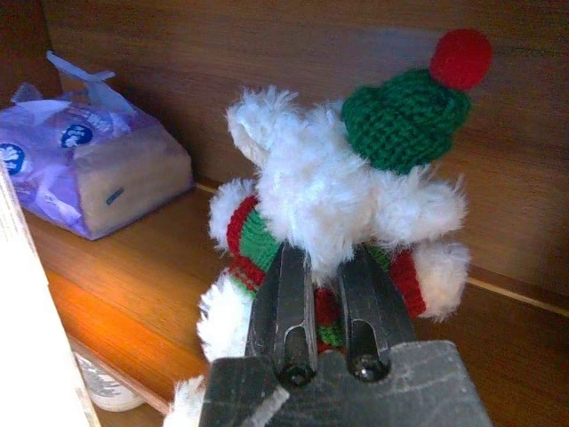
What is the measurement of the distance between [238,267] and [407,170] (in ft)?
0.207

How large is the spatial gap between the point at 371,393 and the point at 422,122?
6.6cm

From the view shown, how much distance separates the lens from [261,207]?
10.8 cm

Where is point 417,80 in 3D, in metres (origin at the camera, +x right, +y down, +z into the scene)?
(0.037, -0.036, 0.093)

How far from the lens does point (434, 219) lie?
3.86 inches

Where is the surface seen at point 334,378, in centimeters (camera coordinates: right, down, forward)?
(1.0, 2.9, 6.2)

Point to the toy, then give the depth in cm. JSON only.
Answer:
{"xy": [333, 201], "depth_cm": 9.1}

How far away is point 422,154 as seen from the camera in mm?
93

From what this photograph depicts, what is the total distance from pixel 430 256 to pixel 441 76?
50mm

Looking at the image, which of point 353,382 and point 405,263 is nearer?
point 353,382

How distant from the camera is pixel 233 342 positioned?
0.410 ft

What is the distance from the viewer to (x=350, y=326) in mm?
74

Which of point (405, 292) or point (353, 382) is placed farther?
point (405, 292)

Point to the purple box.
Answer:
(84,168)

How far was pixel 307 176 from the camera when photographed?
9.5 cm

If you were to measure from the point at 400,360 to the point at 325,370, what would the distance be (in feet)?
0.046

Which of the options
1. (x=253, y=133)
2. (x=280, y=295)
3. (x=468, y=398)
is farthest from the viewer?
(x=253, y=133)

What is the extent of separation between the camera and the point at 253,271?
0.112m

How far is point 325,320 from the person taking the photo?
9.3cm
